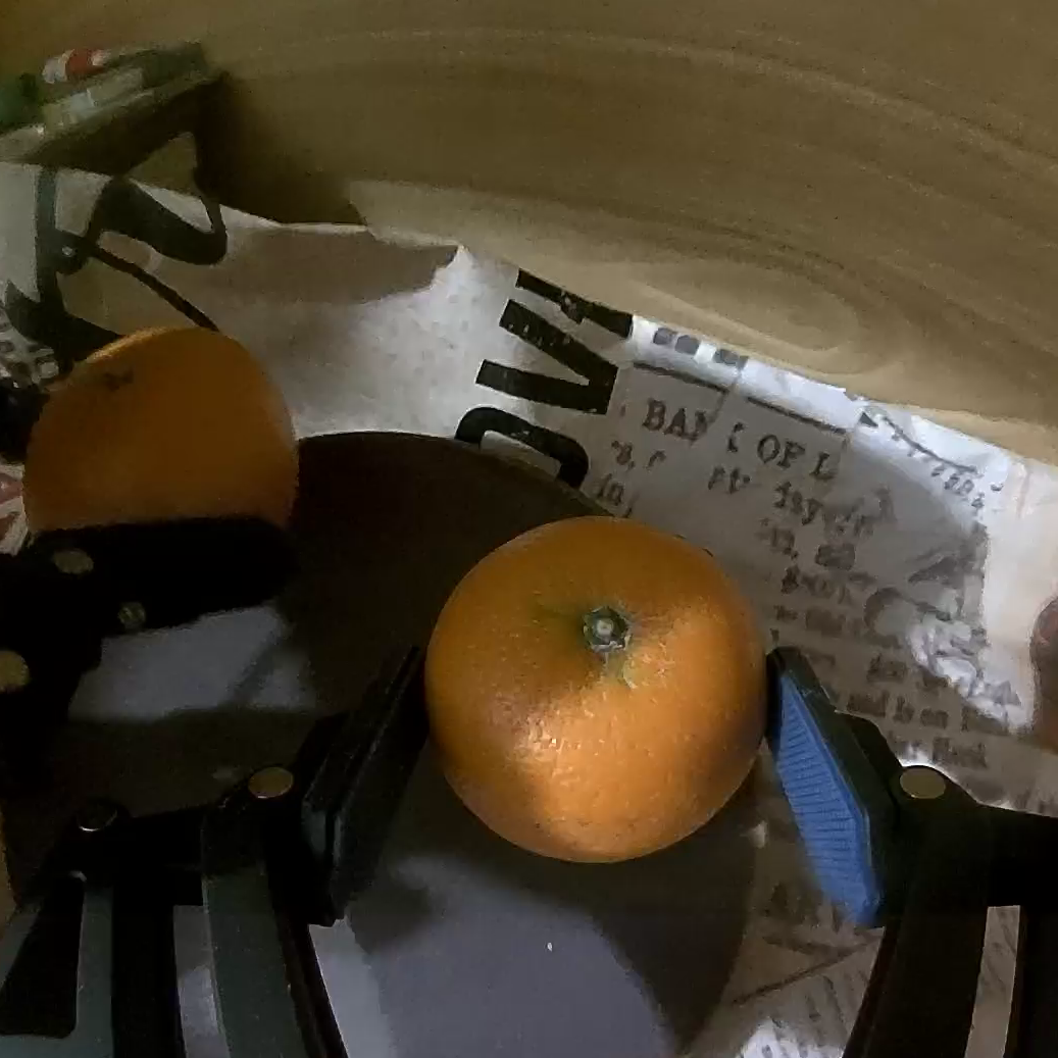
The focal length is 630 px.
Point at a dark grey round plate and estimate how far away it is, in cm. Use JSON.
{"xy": [515, 996], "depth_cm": 10.1}
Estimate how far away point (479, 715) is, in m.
0.09
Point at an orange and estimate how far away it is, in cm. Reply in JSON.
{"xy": [595, 659], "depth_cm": 9.3}
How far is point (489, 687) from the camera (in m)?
0.09
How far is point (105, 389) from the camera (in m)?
0.10
